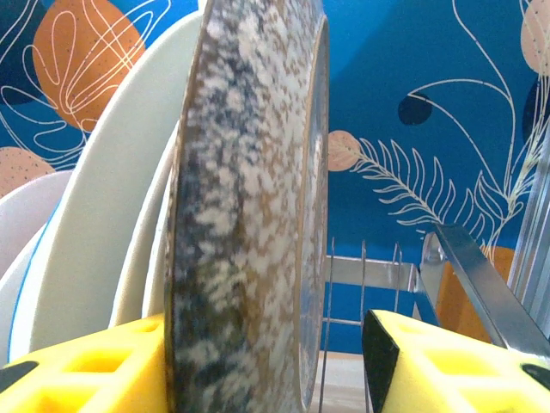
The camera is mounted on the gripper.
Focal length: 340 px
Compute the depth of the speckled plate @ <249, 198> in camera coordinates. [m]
0.078
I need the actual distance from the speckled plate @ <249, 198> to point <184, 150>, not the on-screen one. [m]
0.018
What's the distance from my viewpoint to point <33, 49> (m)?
0.420
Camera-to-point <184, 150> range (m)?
0.069
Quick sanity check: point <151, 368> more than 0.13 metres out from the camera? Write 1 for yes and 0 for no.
0
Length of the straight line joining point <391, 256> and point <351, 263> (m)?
0.129
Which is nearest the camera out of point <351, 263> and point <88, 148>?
point <88, 148>
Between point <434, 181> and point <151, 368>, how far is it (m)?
0.397
